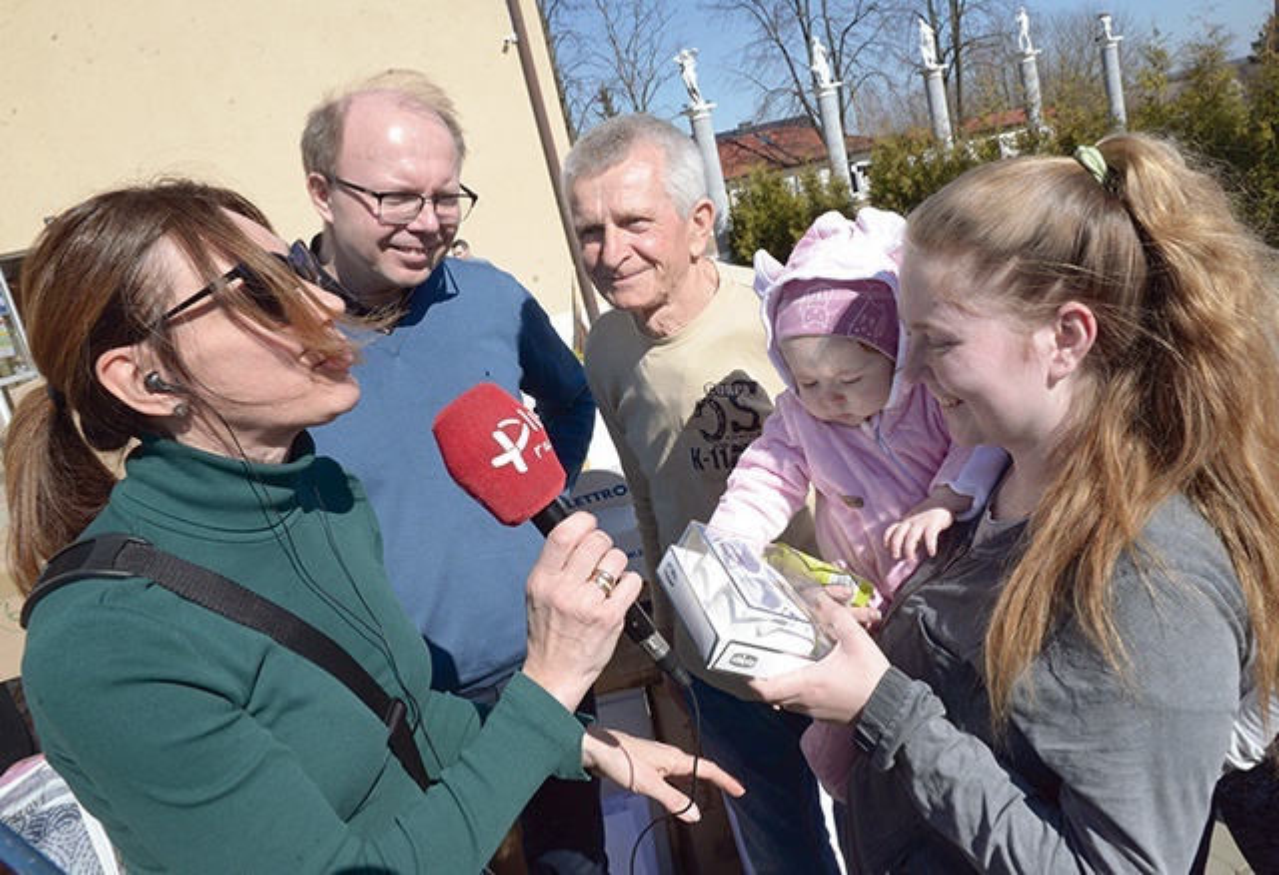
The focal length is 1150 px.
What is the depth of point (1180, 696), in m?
0.757
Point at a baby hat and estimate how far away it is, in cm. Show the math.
Position in the image: (838, 280)
Edges: (764, 314), (900, 252)
Size in the image = √((900 − 764)² + (314 − 252)²) = 149 px
Actual size ≈ 14.5 cm
Depth = focal length × actual size ÷ size in the image = 1150 × 14.5 ÷ 149 = 111.9 cm
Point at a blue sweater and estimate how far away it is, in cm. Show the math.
Position in the image: (414, 478)
Edges: (450, 690), (462, 262)
Size in the image = √((462 − 450)² + (690 − 262)²) = 428 px
Actual size ≈ 47.3 cm
Depth = focal length × actual size ÷ size in the image = 1150 × 47.3 ÷ 428 = 127.1 cm
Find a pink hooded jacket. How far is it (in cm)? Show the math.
Position in the image: (846, 452)
Edges: (842, 800), (858, 212)
Size in the image = √((858 − 842)² + (800 − 212)²) = 588 px
Actual size ≈ 58.7 cm
Depth = focal length × actual size ÷ size in the image = 1150 × 58.7 ÷ 588 = 114.8 cm
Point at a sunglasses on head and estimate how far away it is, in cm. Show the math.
Position in the image: (258, 284)
Edges: (160, 318), (318, 266)
Size in the image = √((318 − 160)² + (318 − 266)²) = 166 px
Actual size ≈ 12.9 cm
Depth = focal length × actual size ÷ size in the image = 1150 × 12.9 ÷ 166 = 89.4 cm
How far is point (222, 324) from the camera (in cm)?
87.3
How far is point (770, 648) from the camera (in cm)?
85.8
